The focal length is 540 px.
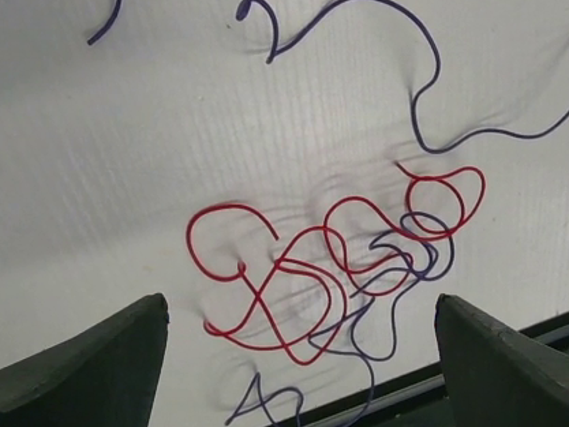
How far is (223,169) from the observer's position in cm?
24.4

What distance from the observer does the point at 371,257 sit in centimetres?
29.2

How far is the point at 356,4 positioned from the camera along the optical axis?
22.7 cm

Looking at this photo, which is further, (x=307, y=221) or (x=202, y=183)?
(x=307, y=221)

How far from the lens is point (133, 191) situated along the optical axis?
236mm

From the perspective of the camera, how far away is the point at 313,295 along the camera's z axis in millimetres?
292

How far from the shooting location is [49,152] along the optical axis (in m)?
0.22

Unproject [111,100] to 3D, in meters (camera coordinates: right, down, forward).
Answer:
(-0.068, -0.044, 0.217)

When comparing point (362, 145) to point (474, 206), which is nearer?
point (362, 145)

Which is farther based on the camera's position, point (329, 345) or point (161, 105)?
point (329, 345)

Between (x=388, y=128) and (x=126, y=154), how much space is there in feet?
0.40

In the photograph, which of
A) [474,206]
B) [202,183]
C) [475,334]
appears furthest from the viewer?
[474,206]

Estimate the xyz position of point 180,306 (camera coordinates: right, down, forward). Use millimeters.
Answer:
(-52, 47, 271)

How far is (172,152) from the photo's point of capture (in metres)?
0.23

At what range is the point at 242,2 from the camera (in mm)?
214

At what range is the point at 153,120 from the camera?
225mm

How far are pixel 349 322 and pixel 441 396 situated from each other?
0.12m

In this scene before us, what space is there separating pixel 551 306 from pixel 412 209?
0.15m

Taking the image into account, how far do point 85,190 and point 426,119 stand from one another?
6.33 inches

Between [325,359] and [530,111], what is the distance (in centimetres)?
18.1

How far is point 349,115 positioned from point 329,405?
0.19 m

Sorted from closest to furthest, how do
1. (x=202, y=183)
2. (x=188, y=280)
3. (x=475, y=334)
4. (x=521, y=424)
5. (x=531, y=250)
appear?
(x=521, y=424)
(x=475, y=334)
(x=202, y=183)
(x=188, y=280)
(x=531, y=250)

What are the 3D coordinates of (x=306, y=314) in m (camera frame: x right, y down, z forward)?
(0.012, 0.057, 0.298)
